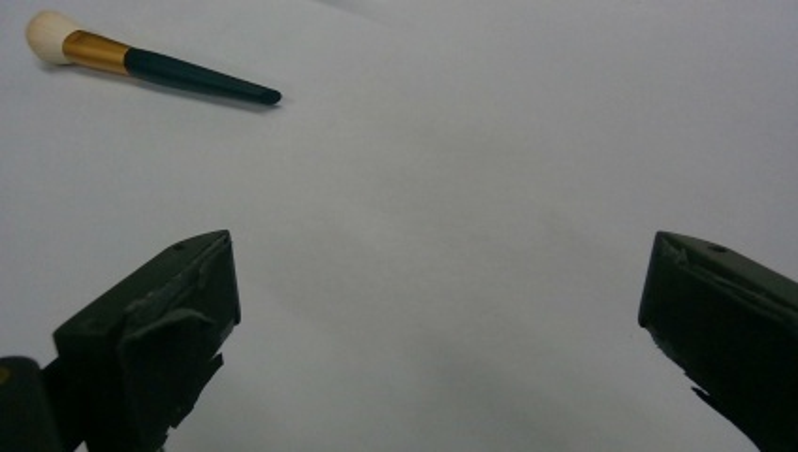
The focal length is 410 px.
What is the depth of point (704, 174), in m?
0.19
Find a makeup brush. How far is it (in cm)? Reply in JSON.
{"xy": [64, 44], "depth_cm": 24.4}
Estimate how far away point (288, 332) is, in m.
0.17
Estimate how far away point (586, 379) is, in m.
0.15
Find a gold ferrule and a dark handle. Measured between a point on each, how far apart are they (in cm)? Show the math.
Gold ferrule: at (95, 51), depth ≈ 24.2 cm
Dark handle: at (157, 68), depth ≈ 23.3 cm
Gap across the image ≈ 4.5 cm
Depth gap = 24.2 − 23.3 = 0.9 cm
Distance = √(gap across the image² + depth gap²) = √(4.5² + 0.9²) = 4.6 cm
